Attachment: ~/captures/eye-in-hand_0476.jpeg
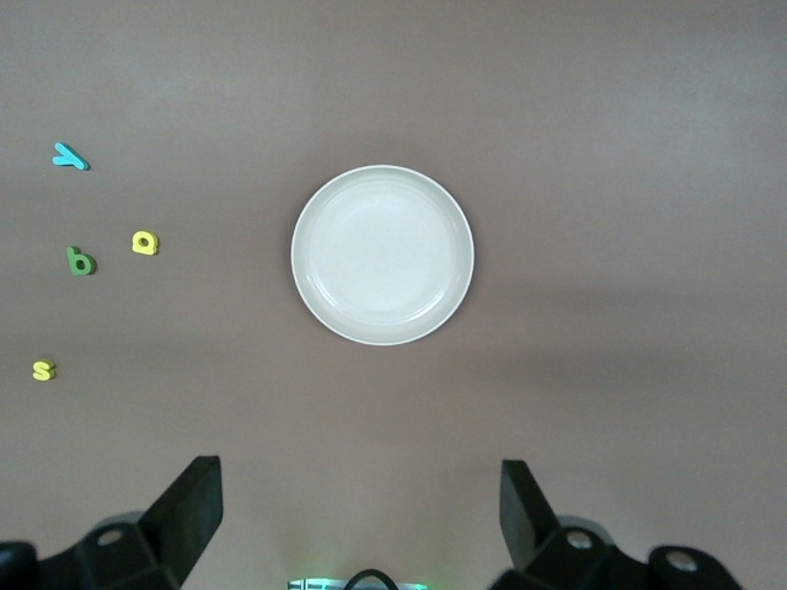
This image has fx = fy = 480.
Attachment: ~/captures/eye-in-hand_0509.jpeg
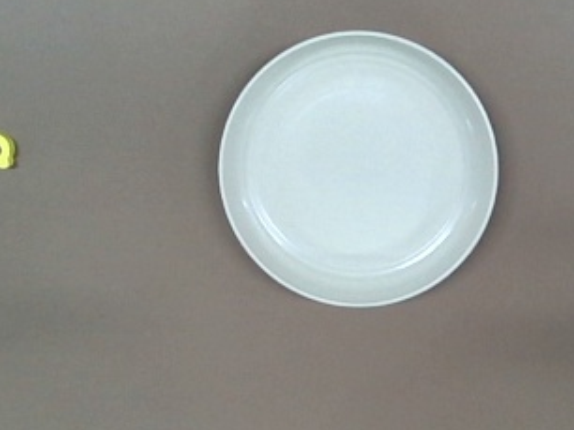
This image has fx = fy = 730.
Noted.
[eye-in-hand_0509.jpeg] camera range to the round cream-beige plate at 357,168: 53.4cm.
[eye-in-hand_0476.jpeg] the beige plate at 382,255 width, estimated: 20.1cm.
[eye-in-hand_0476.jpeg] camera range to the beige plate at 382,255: 53.5cm.
